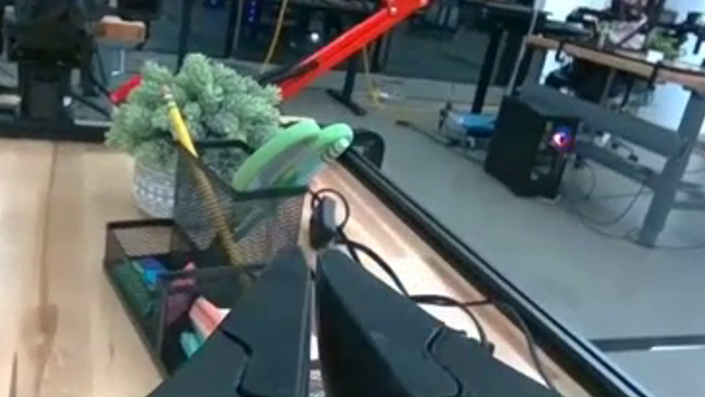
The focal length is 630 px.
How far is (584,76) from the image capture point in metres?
3.742

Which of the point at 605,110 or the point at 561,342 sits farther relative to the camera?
the point at 605,110

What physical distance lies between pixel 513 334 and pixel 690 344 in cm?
229.9

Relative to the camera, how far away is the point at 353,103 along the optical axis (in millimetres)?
4981

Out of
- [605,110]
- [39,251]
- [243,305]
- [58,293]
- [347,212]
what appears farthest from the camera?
[605,110]

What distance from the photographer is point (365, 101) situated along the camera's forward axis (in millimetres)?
5052

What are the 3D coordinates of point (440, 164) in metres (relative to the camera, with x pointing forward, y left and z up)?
(3.913, -0.513, 0.208)

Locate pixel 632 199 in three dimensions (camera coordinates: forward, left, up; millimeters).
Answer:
(3756, -1543, 1)

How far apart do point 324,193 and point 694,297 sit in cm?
271.1

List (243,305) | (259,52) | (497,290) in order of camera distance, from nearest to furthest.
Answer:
(243,305) → (497,290) → (259,52)

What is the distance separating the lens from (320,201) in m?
0.591

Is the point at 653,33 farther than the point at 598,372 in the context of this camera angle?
Yes

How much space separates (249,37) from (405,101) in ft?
4.861

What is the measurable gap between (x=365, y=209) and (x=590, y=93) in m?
3.387

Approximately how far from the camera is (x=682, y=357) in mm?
2373

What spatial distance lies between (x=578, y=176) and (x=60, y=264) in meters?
3.776

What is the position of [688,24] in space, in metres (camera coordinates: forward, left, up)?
(3.559, -1.766, 0.931)

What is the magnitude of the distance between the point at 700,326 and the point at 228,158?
2625 mm

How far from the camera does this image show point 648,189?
3742 mm

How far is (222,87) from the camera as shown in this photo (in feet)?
1.692

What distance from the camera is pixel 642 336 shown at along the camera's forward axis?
246.4 cm

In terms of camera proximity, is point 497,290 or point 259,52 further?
point 259,52

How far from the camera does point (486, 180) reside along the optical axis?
3.805m
